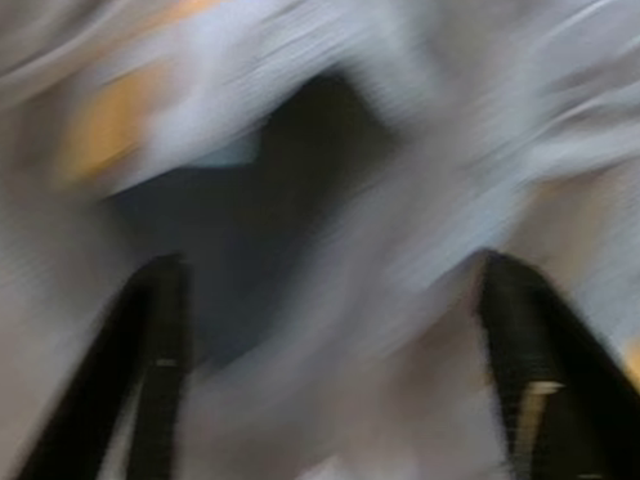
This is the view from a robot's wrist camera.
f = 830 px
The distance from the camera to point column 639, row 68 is 21.0cm.
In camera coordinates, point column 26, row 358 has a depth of 23.7cm.
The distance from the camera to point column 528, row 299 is 12.0cm.
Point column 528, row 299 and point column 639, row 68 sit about 11.3cm from each other.
